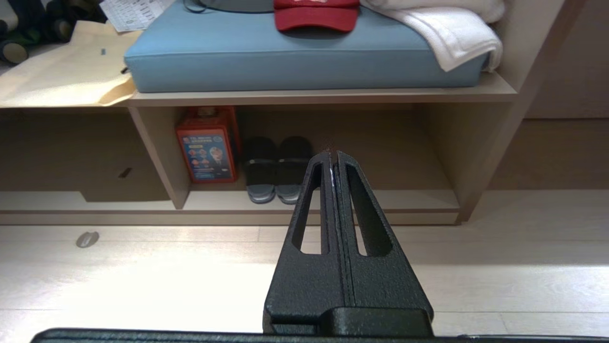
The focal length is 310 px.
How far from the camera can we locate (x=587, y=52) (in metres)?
1.073

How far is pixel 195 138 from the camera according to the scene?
835 mm

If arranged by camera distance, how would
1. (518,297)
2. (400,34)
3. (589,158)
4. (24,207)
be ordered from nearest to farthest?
(400,34) → (518,297) → (24,207) → (589,158)

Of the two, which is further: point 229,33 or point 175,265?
point 175,265

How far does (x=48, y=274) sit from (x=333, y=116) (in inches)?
39.21

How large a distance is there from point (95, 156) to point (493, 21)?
47.70 inches

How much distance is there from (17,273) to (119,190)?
0.318 meters

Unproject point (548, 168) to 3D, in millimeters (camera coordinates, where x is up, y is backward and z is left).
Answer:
(17, -1053, -828)

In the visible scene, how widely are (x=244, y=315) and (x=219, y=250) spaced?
0.200 m

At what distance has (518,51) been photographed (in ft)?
2.012

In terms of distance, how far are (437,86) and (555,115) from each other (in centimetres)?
96.0

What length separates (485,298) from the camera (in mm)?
750

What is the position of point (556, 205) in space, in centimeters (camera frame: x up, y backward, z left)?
(-9.8, -94.6, -77.1)

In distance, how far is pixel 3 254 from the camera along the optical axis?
0.859 meters

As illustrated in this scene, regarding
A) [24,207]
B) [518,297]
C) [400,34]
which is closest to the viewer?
[400,34]

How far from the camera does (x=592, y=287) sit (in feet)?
2.507

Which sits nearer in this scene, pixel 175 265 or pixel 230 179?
pixel 175 265

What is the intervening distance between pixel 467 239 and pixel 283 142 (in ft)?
2.063

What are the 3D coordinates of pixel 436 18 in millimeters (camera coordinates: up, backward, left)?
(302, -601, -252)

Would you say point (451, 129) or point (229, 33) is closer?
point (229, 33)

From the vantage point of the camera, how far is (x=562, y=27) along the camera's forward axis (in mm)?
529

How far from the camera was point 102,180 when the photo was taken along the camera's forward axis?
0.959 meters

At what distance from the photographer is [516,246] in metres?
0.852
